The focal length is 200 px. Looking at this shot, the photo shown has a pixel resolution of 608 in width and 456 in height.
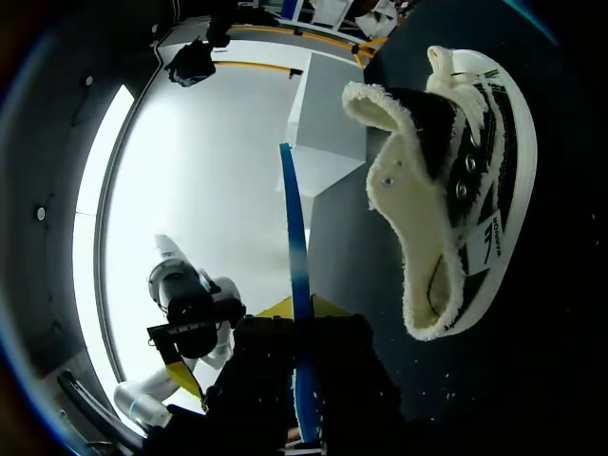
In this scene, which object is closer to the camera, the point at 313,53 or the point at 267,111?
the point at 313,53

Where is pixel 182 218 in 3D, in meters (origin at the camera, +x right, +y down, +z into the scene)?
(-0.948, -0.061, 1.356)

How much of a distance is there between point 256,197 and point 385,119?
1.450 metres

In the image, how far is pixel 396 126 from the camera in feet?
0.381

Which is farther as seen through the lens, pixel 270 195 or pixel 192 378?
pixel 270 195

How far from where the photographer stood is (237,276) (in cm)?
144.1

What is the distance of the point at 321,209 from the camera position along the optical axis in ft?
2.009

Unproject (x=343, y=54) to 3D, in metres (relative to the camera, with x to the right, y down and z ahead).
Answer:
(0.401, -1.791, 1.503)

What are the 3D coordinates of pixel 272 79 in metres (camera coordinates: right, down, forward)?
(-0.321, -1.431, 1.564)

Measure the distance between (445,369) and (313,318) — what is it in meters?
0.169

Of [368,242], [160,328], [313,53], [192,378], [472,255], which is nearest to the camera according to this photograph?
[472,255]

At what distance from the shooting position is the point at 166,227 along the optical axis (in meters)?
1.319

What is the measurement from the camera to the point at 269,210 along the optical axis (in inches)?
59.38

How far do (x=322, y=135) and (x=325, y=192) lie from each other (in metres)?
0.254

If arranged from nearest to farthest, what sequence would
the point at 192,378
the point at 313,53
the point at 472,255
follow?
the point at 472,255 → the point at 192,378 → the point at 313,53

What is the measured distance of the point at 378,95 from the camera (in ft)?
0.246

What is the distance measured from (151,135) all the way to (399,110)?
2.063 meters

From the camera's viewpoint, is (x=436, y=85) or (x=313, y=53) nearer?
(x=436, y=85)

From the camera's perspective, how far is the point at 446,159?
0.243 ft

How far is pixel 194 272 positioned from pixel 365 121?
0.309 meters

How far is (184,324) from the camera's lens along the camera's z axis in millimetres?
188

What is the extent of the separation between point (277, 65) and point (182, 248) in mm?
2044

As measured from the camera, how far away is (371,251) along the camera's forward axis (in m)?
0.311
